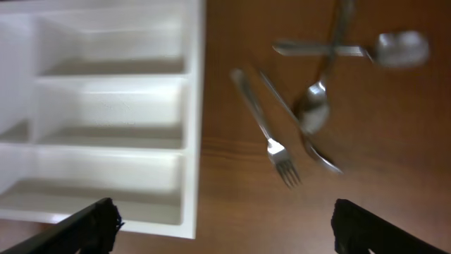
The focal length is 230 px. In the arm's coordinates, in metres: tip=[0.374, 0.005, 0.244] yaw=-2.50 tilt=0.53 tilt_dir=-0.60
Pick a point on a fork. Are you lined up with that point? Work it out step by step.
Fork: at (277, 152)
Going straight down, the gripper lands at: (255, 162)
Gap right in the picture ≈ 0.033 m
Gap up in the picture ≈ 0.015 m
Picture right, in the arm's axes = (cos(yaw), sin(yaw)) = (cos(-2.50), sin(-2.50)) = (-0.801, -0.598)
Picture up, in the arm's axes = (-sin(yaw), cos(yaw)) = (0.598, -0.801)
Move = gap right × picture right + gap up × picture up = 0.033 × (-0.801, -0.598) + 0.015 × (0.598, -0.801) = (-0.017, -0.032) m
New position = tip + move = (0.374, 0.005) + (-0.017, -0.032) = (0.357, -0.027) m
Length of the move = √((-0.017)² + (-0.032)²) = 0.036 m
Lined up (within 0.02 m)? 0.036 ≥ 0.02, so no
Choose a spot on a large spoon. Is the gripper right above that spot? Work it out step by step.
Large spoon: at (399, 50)
Going straight down, the gripper lands at: (255, 162)
Gap right in the picture ≈ 0.194 m
Gap up in the picture ≈ 0.155 m
Picture right, in the arm's axes = (cos(yaw), sin(yaw)) = (cos(-2.50), sin(-2.50)) = (-0.801, -0.598)
Picture up, in the arm's axes = (-sin(yaw), cos(yaw)) = (0.598, -0.801)
Move = gap right × picture right + gap up × picture up = 0.194 × (-0.801, -0.598) + 0.155 × (0.598, -0.801) = (-0.063, -0.240) m
New position = tip + move = (0.374, 0.005) + (-0.063, -0.240) = (0.311, -0.235) m
Length of the move = √((-0.063)² + (-0.240)²) = 0.248 m
Lined up (within 0.02 m)? 0.248 ≥ 0.02, so no
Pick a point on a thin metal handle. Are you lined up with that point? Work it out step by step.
Thin metal handle: at (237, 74)
Going straight down, the gripper lands at: (255, 162)
Gap right in the picture ≈ -0.026 m
Gap up in the picture ≈ 0.131 m
Picture right, in the arm's axes = (cos(yaw), sin(yaw)) = (cos(-2.50), sin(-2.50)) = (-0.801, -0.598)
Picture up, in the arm's axes = (-sin(yaw), cos(yaw)) = (0.598, -0.801)
Move = gap right × picture right + gap up × picture up = -0.026 × (-0.801, -0.598) + 0.131 × (0.598, -0.801) = (0.099, -0.089) m
New position = tip + move = (0.374, 0.005) + (0.099, -0.089) = (0.473, -0.084) m
Length of the move = √(0.099² + (-0.089)²) = 0.133 m
Lined up (within 0.02 m)? 0.133 ≥ 0.02, so no
